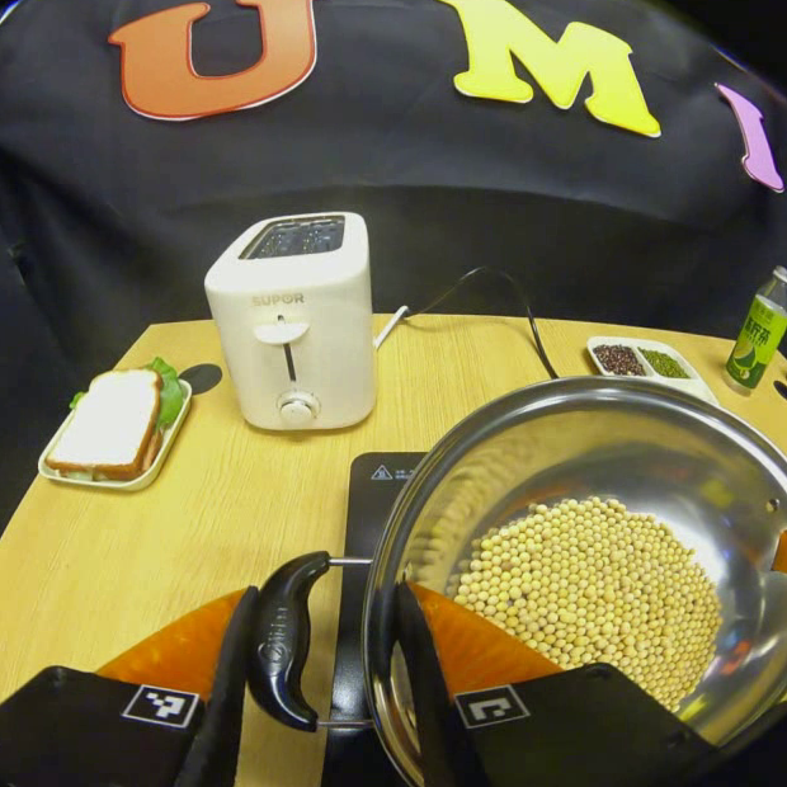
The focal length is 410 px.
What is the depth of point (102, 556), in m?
0.256
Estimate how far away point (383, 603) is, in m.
0.126
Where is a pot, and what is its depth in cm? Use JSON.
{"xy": [581, 434], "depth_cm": 19.8}
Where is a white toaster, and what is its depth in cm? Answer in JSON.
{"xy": [288, 279], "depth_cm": 24.9}
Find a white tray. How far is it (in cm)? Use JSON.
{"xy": [80, 479], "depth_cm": 29.9}
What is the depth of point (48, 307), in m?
0.517
